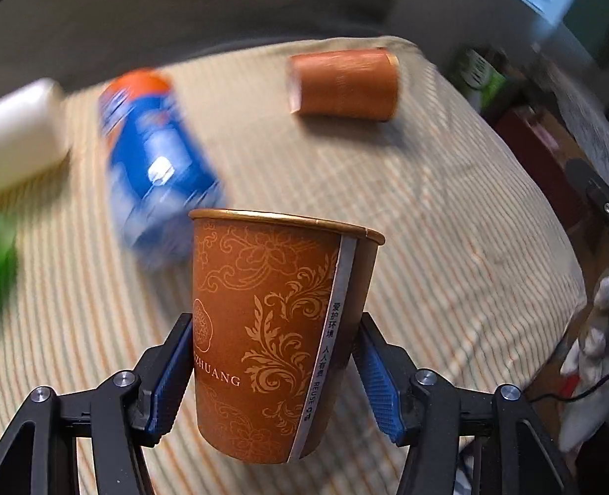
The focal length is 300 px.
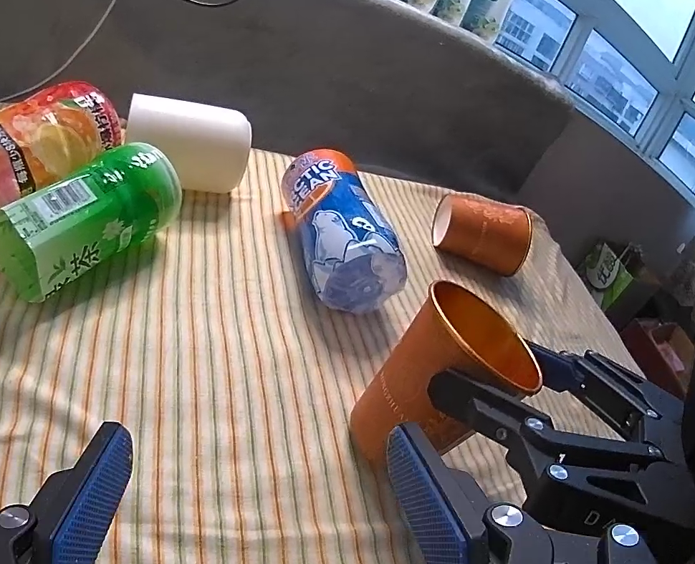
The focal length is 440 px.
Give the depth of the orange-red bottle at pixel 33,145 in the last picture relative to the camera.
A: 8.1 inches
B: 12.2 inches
A: 8.1 inches
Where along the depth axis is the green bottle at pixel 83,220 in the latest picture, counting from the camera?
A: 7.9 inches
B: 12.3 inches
A: 7.9 inches
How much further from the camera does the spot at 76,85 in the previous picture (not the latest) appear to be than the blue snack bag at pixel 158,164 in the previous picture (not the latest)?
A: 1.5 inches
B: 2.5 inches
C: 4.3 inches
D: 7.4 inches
C: 4.3 inches
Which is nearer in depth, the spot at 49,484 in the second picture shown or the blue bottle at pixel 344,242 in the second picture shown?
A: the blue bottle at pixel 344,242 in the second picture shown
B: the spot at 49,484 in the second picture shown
B: the spot at 49,484 in the second picture shown
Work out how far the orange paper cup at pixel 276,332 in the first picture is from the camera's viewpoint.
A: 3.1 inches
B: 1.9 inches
A: 3.1 inches
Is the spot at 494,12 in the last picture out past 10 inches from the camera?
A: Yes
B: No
A: Yes
